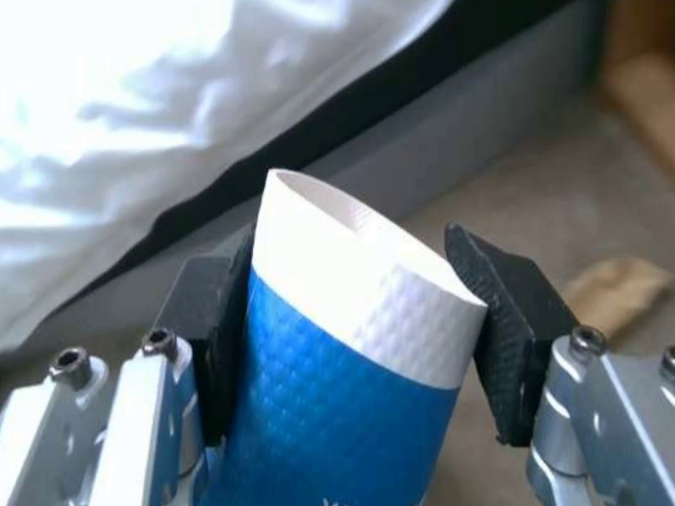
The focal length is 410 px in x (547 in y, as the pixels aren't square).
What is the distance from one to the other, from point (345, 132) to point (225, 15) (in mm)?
253

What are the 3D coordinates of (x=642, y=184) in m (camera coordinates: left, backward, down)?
(-0.424, -0.586, -0.072)

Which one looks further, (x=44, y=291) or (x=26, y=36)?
(x=44, y=291)

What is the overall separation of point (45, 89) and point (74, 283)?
27.8cm

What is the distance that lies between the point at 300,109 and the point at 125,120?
0.206m

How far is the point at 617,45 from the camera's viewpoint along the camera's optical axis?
59.7 centimetres

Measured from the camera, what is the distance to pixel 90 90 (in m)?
0.436

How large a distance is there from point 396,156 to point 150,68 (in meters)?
0.390

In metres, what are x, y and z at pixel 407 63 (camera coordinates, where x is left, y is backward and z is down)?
(-0.097, -0.575, -0.198)

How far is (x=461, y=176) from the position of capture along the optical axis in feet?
2.329

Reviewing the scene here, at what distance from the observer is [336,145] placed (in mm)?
638

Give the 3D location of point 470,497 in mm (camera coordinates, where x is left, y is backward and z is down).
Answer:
(-166, -519, 230)

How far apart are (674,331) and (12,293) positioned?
0.904m

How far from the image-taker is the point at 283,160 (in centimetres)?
63.2

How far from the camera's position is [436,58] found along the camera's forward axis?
0.586 metres

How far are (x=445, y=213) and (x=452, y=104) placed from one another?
0.435 ft

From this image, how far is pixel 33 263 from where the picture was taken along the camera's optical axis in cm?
55.8

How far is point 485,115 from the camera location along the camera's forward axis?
677 mm

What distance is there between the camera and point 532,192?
25.29 inches

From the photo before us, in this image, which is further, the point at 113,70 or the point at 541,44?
the point at 541,44
